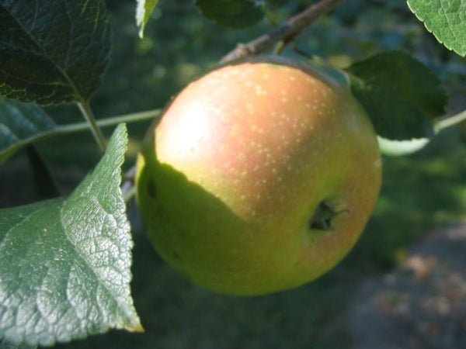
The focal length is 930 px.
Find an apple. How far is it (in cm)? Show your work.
Location: (257, 175)
Edge pixels: (157, 250), (357, 105)
Apparent size = sqrt((357 - 157)^2 + (250 - 105)^2) = 247 px
Actual size ≈ 7.2 cm
Depth = focal length * actual size / apparent size = 930 * 7.2 / 247 = 27.1 cm
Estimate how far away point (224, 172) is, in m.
0.266
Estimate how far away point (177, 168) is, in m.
0.270
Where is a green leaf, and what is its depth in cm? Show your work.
Location: (398, 95)
Edge pixels: (356, 62), (433, 129)
Apparent size = sqrt((433 - 356)^2 + (129 - 62)^2) = 102 px
Actual size ≈ 3.5 cm
Depth = focal length * actual size / apparent size = 930 * 3.5 / 102 = 31.9 cm
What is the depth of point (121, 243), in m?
0.228
